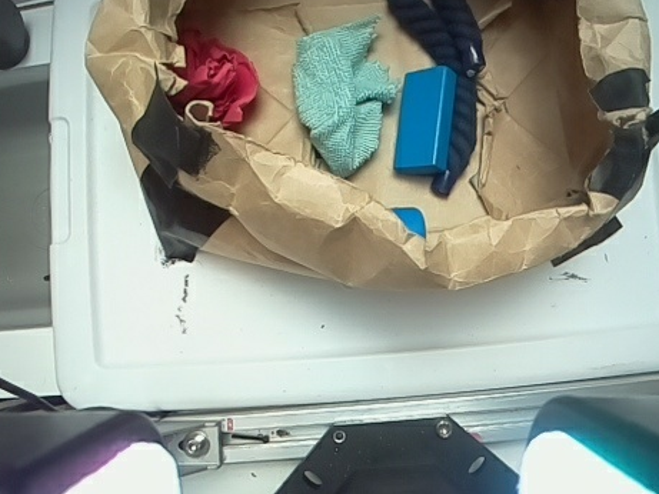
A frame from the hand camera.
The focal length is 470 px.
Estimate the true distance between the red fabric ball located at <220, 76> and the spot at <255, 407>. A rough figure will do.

194 millimetres

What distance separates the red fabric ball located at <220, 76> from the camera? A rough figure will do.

272 millimetres

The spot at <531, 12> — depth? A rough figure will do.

283 millimetres

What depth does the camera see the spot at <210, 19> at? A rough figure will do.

298 millimetres

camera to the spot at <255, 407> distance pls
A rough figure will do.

275 millimetres

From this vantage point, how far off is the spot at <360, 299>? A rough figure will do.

280 millimetres

